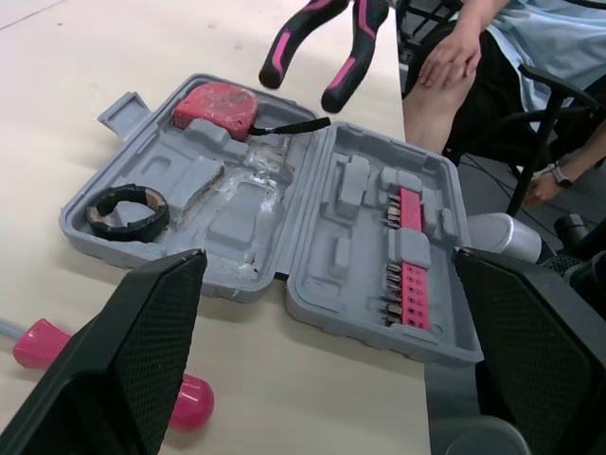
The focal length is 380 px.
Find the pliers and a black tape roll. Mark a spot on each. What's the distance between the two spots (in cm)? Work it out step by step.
Pliers: at (272, 81), depth ≈ 23.4 cm
Black tape roll: at (144, 229), depth ≈ 20.7 cm
Gap in the image plane ≈ 11.5 cm
Depth gap = 23.4 − 20.7 = 2.7 cm
Distance = √(gap in the image plane² + depth gap²) = √(11.5² + 2.7²) = 11.8 cm
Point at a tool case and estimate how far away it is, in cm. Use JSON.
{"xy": [289, 208], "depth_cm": 24.9}
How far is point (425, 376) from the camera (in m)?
0.219
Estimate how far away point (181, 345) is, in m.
0.085
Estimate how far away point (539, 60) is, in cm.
110.4
